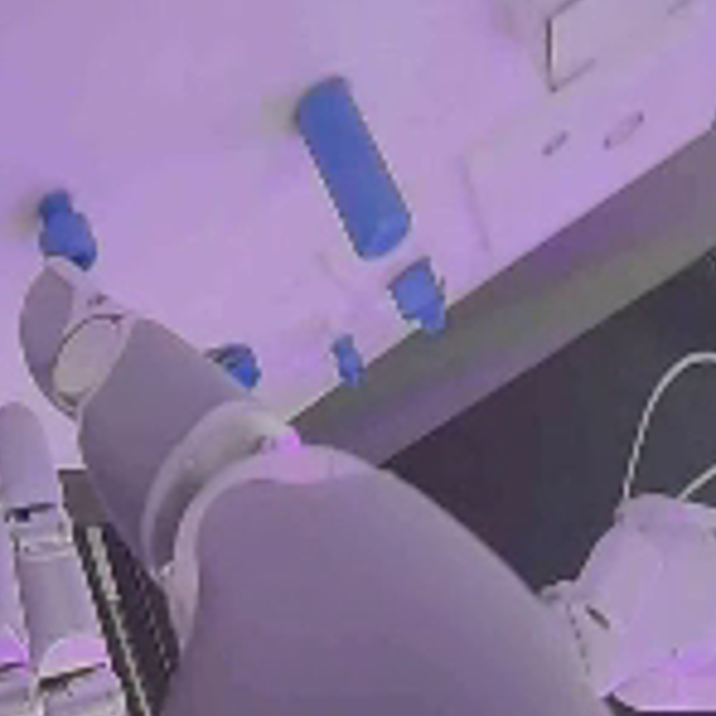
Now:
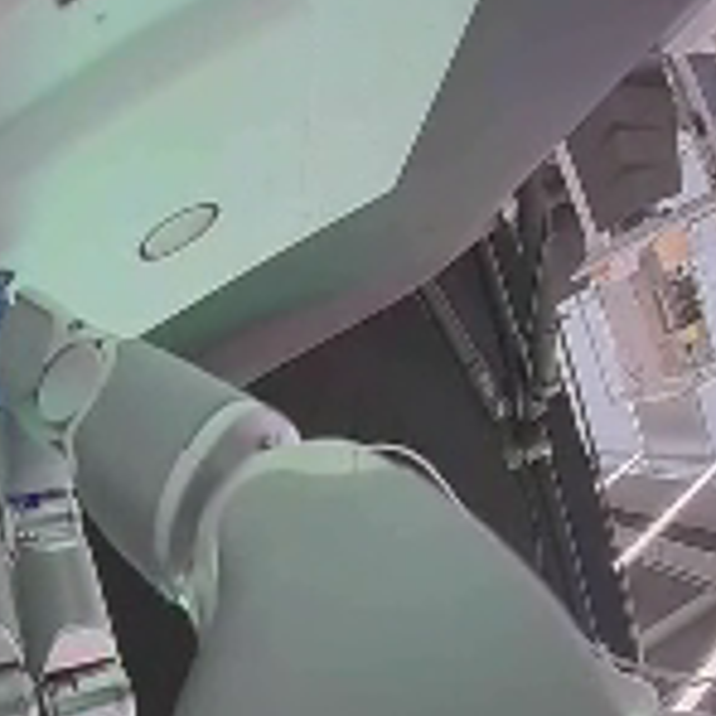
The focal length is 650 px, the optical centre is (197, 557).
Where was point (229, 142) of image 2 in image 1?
[652, 83]
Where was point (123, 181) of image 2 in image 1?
[614, 97]
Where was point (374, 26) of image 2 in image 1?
[713, 24]
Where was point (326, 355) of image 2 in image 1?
[640, 316]
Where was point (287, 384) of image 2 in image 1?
[610, 342]
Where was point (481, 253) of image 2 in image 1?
out of view
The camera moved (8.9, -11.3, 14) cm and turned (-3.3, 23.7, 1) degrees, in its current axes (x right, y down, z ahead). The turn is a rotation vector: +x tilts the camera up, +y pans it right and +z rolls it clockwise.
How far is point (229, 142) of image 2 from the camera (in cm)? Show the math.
In image 1: (652, 83)
Lens distortion: too large to triangulate
Depth by eye ~ 12.9 cm
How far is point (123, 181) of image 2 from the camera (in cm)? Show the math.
In image 1: (614, 97)
Lens distortion: too large to triangulate
Depth by eye ~ 12.1 cm
